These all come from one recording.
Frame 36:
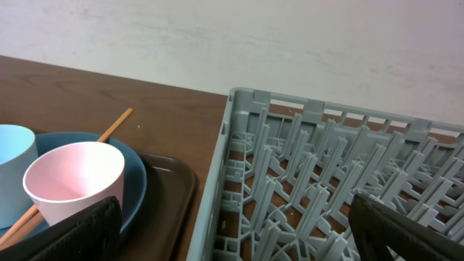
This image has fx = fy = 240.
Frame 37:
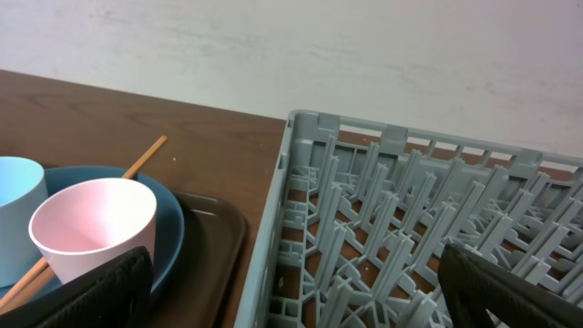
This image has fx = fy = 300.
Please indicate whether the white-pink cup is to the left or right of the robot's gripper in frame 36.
left

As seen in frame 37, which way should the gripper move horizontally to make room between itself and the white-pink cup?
right

